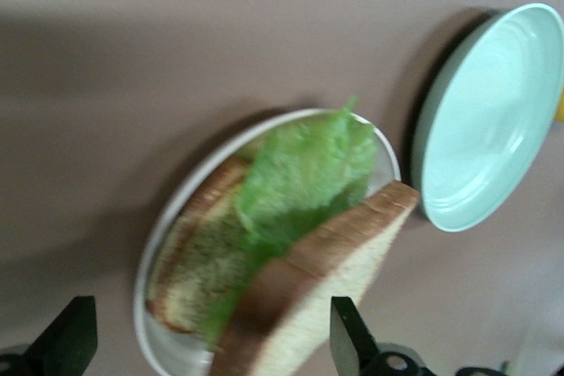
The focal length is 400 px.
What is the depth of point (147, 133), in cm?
19.9
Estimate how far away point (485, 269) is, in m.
0.522
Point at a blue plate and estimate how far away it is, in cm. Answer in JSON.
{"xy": [485, 119], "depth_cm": 36.4}
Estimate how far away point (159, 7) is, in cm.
18.0
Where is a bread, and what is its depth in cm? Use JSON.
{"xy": [278, 326], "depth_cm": 16.0}
